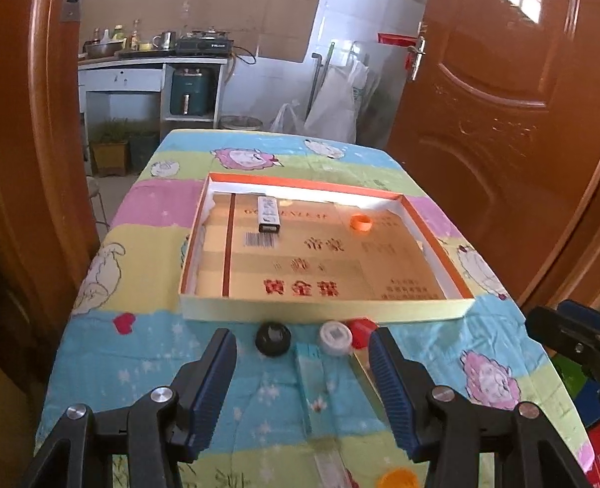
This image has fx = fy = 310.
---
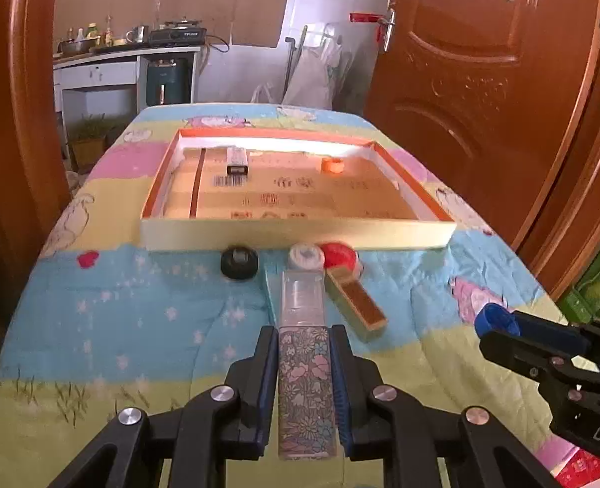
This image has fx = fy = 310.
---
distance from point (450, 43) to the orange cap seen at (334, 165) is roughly 0.67 metres
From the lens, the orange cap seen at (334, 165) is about 0.39 metres away.
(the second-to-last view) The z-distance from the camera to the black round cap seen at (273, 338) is 0.24 metres.
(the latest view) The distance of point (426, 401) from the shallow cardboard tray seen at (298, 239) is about 0.16 metres.
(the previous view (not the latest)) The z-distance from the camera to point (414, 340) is 0.28 metres.
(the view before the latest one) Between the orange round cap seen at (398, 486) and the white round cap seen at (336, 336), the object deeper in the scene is the white round cap.
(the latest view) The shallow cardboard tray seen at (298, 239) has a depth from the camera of 0.26 metres.
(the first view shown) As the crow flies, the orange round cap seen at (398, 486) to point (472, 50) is 1.02 metres.
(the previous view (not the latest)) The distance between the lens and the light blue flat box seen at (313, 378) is 0.22 metres.
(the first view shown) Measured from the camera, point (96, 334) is 0.21 metres away.
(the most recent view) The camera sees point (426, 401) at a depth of 0.17 metres.
